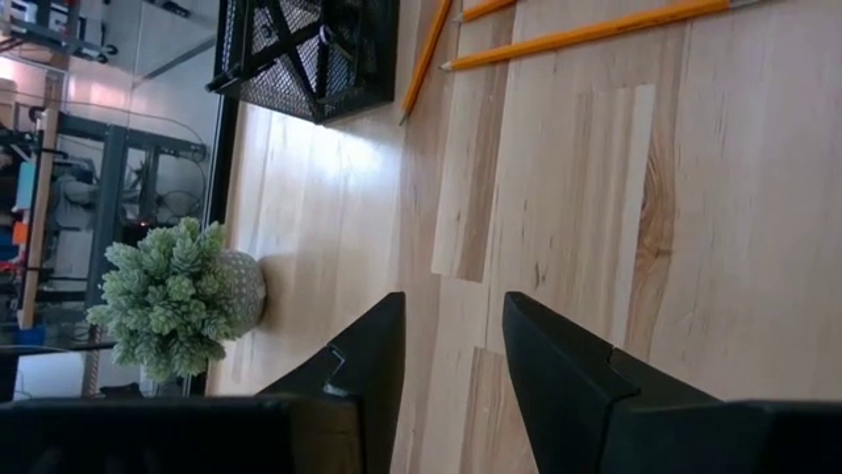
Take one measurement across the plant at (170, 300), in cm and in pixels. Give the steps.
Real size: about 12.0 cm
Opposite edges: (89, 322), (228, 286)
Size in the image = sqrt((228 - 89)^2 + (322 - 286)^2) = 144 px
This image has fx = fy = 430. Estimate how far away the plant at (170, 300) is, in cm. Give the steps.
Distance from the camera = focal length * real size / size in the image = 430 * 12.0 / 144 = 35.8 cm
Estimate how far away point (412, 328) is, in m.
0.30
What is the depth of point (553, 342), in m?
0.08
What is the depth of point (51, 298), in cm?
271.2
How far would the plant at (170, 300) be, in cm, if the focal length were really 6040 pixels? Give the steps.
Distance from the camera = focal length * real size / size in the image = 6040 * 12.0 / 144 = 503.3 cm
